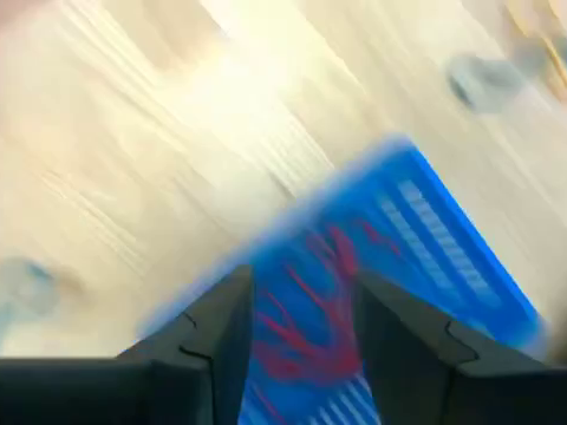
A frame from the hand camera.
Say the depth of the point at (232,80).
23.2 cm.
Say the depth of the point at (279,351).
21.9 cm.
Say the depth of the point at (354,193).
22.9 cm.
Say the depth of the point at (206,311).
7.4 cm.
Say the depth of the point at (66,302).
20.7 cm.
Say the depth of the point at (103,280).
21.1 cm.
